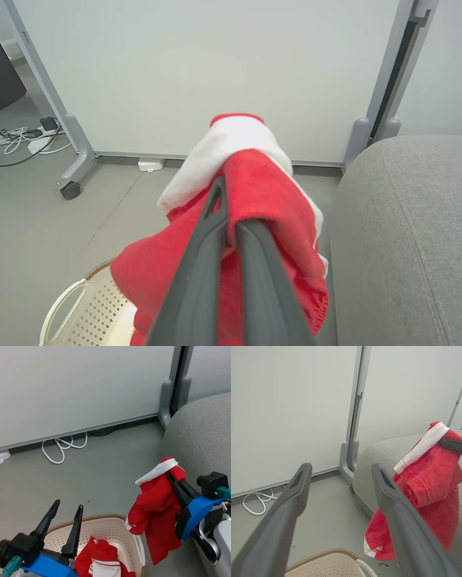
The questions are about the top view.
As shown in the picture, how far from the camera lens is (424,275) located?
223 millimetres

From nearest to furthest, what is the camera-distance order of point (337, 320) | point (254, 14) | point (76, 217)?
1. point (337, 320)
2. point (254, 14)
3. point (76, 217)

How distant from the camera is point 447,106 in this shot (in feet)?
1.89

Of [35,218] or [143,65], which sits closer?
[143,65]

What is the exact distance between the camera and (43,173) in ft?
3.13

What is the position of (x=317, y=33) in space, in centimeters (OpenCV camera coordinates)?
(19.9, -32.2, 53.0)

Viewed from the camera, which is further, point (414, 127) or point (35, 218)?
point (35, 218)

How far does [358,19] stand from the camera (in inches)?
19.59

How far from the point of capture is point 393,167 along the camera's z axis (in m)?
0.34

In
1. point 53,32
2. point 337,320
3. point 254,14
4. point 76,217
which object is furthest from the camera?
point 76,217

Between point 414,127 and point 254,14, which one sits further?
point 414,127

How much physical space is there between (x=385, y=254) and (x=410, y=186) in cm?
10.0

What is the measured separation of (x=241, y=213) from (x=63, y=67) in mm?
877

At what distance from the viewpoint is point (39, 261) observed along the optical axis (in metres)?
0.64

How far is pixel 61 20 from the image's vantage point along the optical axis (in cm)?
60.3

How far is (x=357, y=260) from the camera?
32.5 centimetres

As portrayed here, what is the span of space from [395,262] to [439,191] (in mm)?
111

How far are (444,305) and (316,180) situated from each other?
63.2 cm

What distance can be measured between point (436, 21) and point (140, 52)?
0.70 m

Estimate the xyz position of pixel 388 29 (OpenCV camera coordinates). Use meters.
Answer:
(0.349, -0.319, 0.498)

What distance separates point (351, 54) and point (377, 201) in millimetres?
400

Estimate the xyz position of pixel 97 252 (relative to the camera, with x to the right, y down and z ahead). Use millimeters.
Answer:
(-374, 222, 654)

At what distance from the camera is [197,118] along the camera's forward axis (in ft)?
2.40
